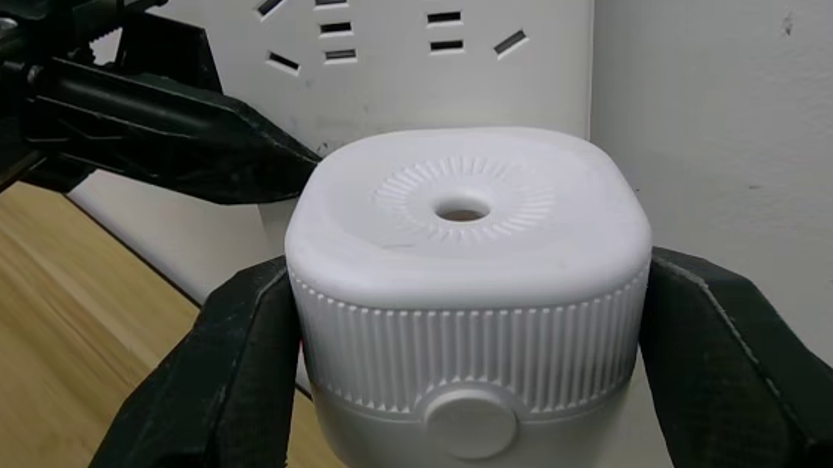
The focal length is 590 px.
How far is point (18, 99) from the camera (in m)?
0.130
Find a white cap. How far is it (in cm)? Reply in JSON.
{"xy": [467, 261], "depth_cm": 7.7}
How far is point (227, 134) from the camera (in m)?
0.128
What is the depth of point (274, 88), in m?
0.130
